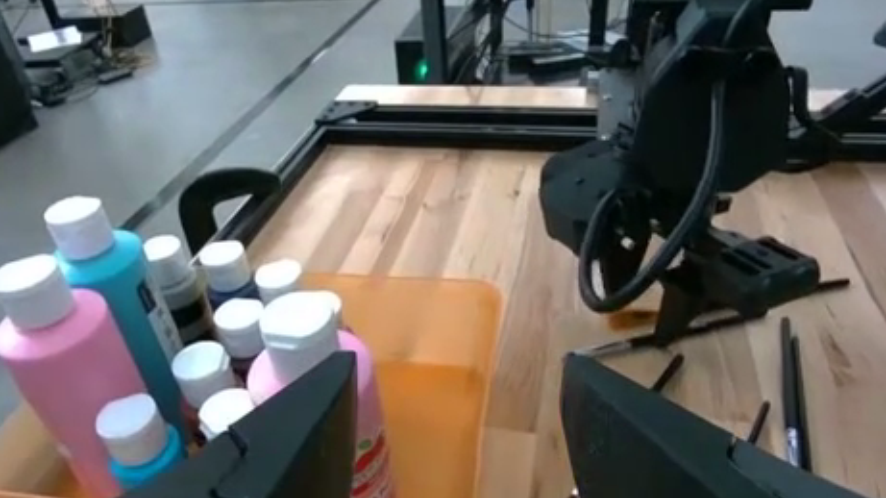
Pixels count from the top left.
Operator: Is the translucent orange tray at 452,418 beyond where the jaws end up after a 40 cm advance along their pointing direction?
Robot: no
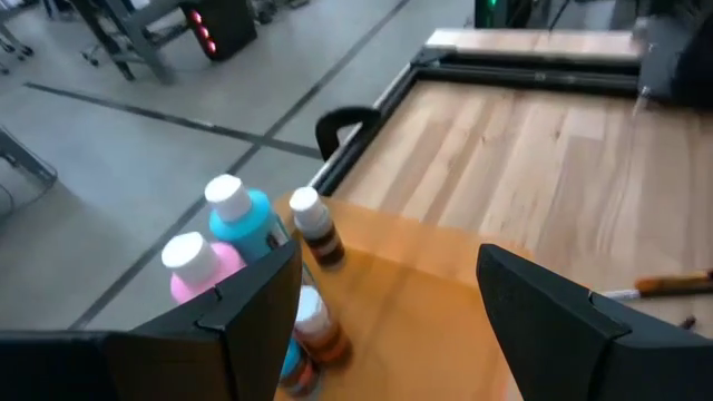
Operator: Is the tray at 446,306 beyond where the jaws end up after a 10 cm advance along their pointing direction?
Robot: yes
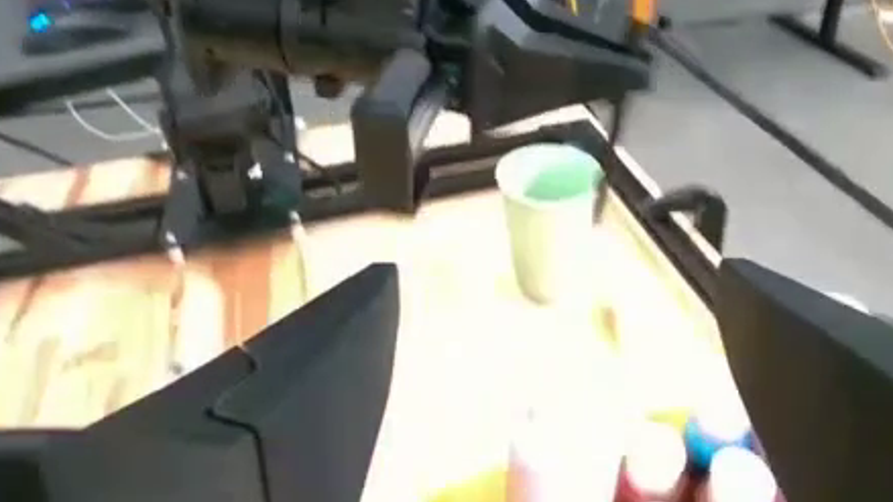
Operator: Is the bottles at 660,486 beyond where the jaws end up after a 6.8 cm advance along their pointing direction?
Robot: yes
